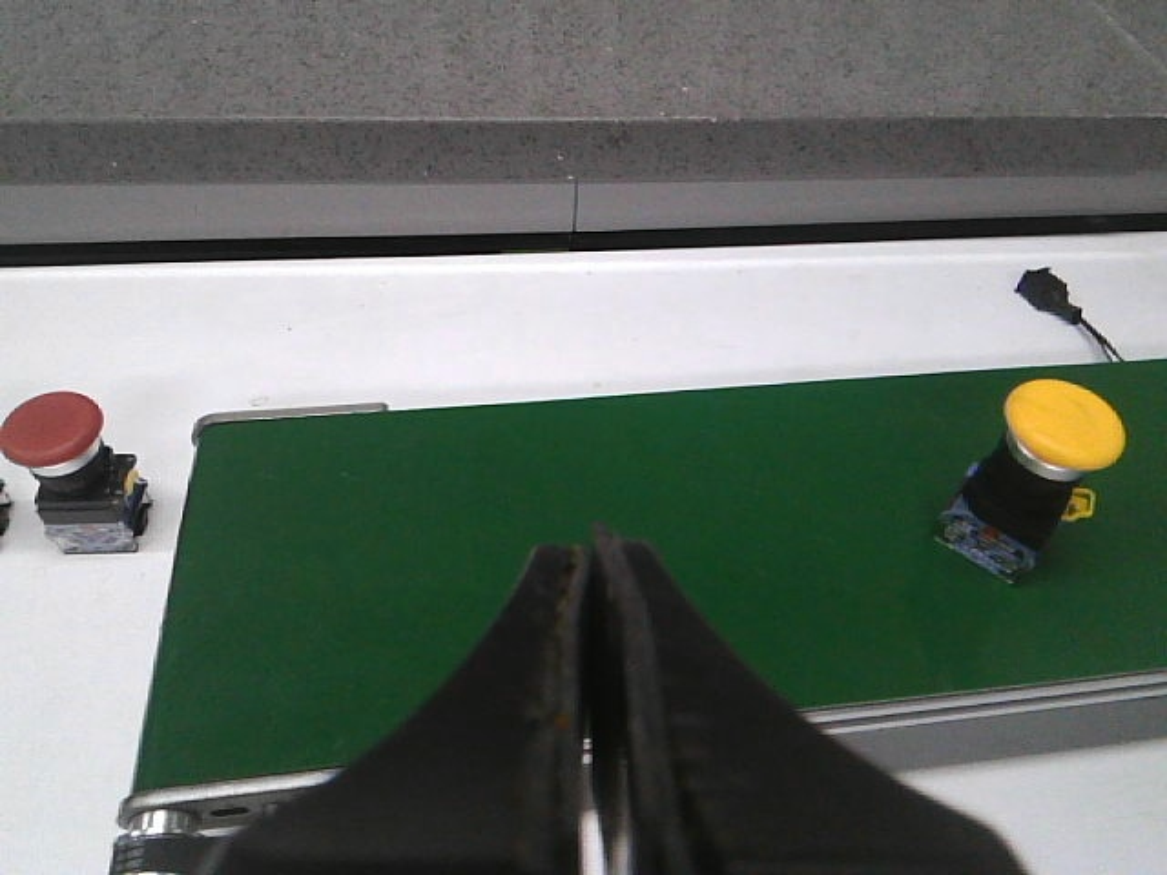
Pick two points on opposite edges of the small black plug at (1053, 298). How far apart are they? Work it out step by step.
Actual size: about 4.3 cm
Opposite edges: (1024, 273), (1079, 321)
Apparent size = sqrt((1079 - 1024)^2 + (321 - 273)^2) = 73 px
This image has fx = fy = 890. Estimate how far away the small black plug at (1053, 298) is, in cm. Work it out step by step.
Distance = focal length * actual size / apparent size = 890 * 4.3 / 73 = 52.4 cm
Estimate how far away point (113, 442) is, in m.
0.45
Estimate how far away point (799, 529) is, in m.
0.35
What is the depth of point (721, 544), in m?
0.35
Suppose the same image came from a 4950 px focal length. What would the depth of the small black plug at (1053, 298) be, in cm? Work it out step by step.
Distance = focal length * actual size / apparent size = 4950 * 4.3 / 73 = 291.6 cm
